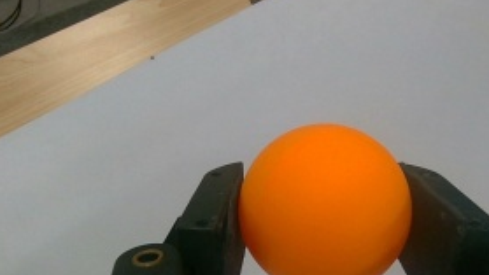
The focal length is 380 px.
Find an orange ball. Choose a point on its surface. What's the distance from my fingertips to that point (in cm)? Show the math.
Where the fingertips would meet: at (315, 211), depth ~ 11.2 cm
Orange ball: at (325, 202), depth ~ 8.2 cm
Forward = object depth - fingertip depth = 8.2 - 11.2 = -3.0 cm
Right of the fingertips ~ -0.1 cm
Down from the fingertips ~ -0.4 cm
Straight-line distance = sqrt(forward**2 + right**2 + down**2) = sqrt((-3.0)**2 + (-0.1)**2 + (-0.4)**2) = 3.0 cm
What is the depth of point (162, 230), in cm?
23.5
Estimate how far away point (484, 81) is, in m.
0.32
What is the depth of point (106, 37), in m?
0.34
